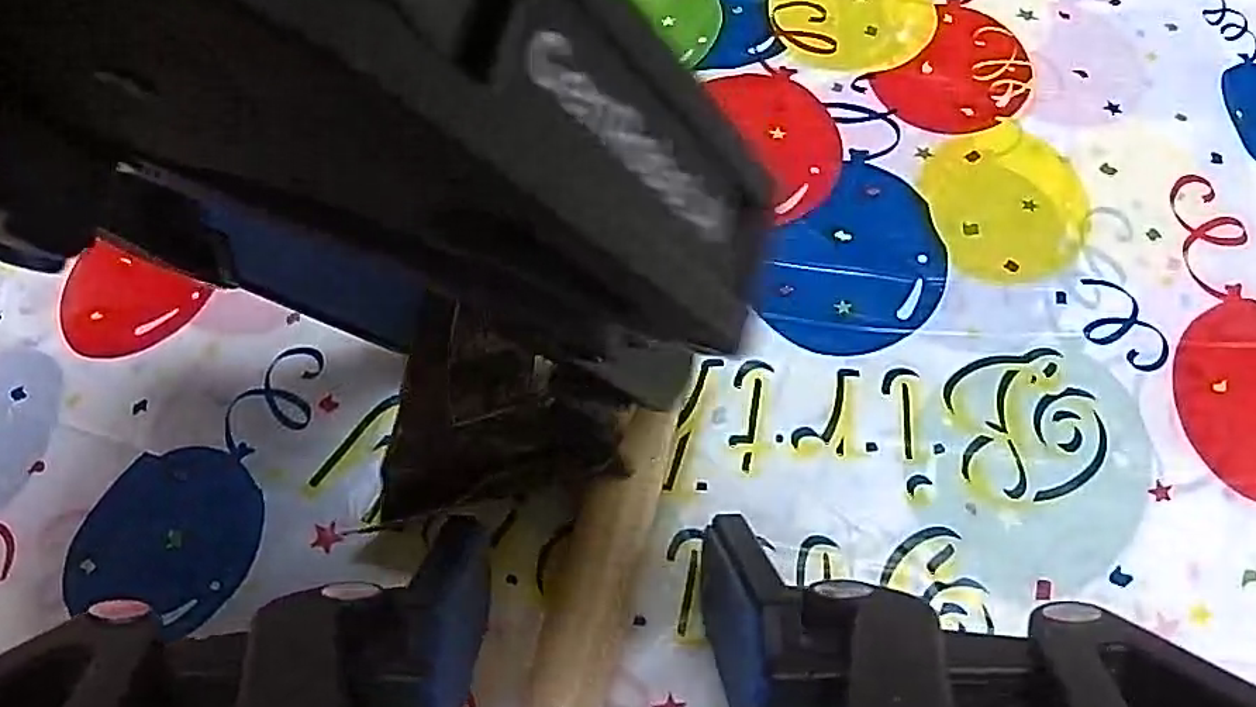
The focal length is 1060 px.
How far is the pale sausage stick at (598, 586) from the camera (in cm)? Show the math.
Actual span ≈ 1.4 cm
Opposite edges: (549, 575), (634, 595)
Apparent span = sqrt((634 - 549)^2 + (595 - 575)^2) = 87 px
Depth = focal length * actual span / apparent span = 1060 * 1.4 / 87 = 17.1 cm
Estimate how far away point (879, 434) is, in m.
0.18
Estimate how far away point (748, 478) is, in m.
0.17
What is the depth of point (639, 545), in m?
0.17
